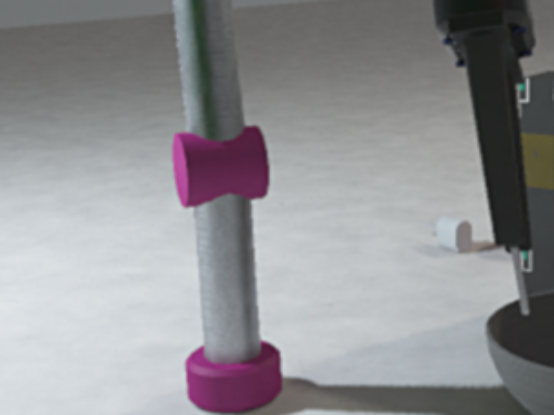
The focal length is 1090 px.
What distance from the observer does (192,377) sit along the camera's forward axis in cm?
85.3

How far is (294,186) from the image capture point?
1.588m

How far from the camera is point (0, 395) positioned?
0.917m

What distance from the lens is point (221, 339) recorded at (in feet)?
2.780

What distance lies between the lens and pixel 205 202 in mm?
822

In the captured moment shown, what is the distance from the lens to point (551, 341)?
0.847m
